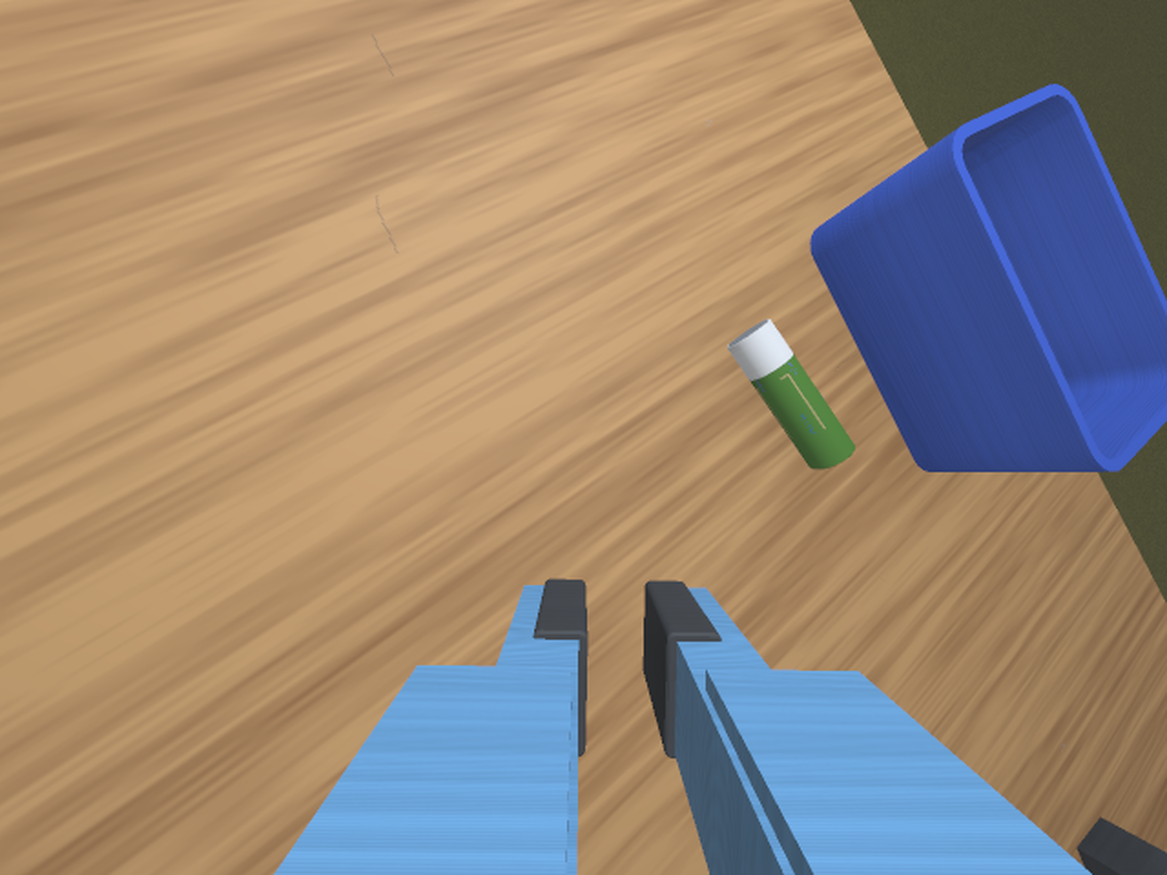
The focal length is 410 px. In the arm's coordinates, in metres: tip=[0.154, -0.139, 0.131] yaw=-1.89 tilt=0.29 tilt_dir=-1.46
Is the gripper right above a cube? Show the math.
Cube: at (1120, 852)
Going straight down, the gripper lands at: (563, 574)
Gap right in the picture ≈ 0.307 m
Gap up in the picture ≈ -0.154 m
Picture right, in the arm's axes = (cos(yaw), sin(yaw)) = (cos(-1.89), sin(-1.89)) = (-0.314, -0.949)
Picture up, in the arm's axes = (-sin(yaw), cos(yaw)) = (0.949, -0.314)
Move = gap right × picture right + gap up × picture up = 0.307 × (-0.314, -0.949) + (-0.154) × (0.949, -0.314) = (-0.243, -0.243) m
Goal = tip + move = (0.154, -0.139) + (-0.243, -0.243) = (-0.089, -0.382) m
Length of the move = √((-0.243)² + (-0.243)²) = 0.344 m
Lined up (within 0.02 m)? 0.344 ≥ 0.02, so no
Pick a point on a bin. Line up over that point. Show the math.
Bin: at (974, 314)
Going straight down, the gripper lands at: (563, 574)
Gap right in the picture ≈ 0.156 m
Gap up in the picture ≈ 0.107 m
Picture right, in the arm's axes = (cos(yaw), sin(yaw)) = (cos(-1.89), sin(-1.89)) = (-0.314, -0.949)
Picture up, in the arm's axes = (-sin(yaw), cos(yaw)) = (0.949, -0.314)
Move = gap right × picture right + gap up × picture up = 0.156 × (-0.314, -0.949) + 0.107 × (0.949, -0.314) = (0.053, -0.182) m
Goal = tip + move = (0.154, -0.139) + (0.053, -0.182) = (0.207, -0.321) m
Length of the move = √(0.053² + (-0.182)²) = 0.190 m
Lined up before moving (within 0.02 m)? 0.190 ≥ 0.02, so no
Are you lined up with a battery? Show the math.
Battery: at (792, 396)
Going straight down, the gripper lands at: (563, 574)
Gap right in the picture ≈ 0.095 m
Gap up in the picture ≈ 0.076 m
Picture right, in the arm's axes = (cos(yaw), sin(yaw)) = (cos(-1.89), sin(-1.89)) = (-0.314, -0.949)
Picture up, in the arm's axes = (-sin(yaw), cos(yaw)) = (0.949, -0.314)
Move = gap right × picture right + gap up × picture up = 0.095 × (-0.314, -0.949) + 0.076 × (0.949, -0.314) = (0.042, -0.114) m
Goal = tip + move = (0.154, -0.139) + (0.042, -0.114) = (0.196, -0.253) m
Length of the move = √(0.042² + (-0.114)²) = 0.121 m
Lined up (within 0.02 m)? 0.121 ≥ 0.02, so no
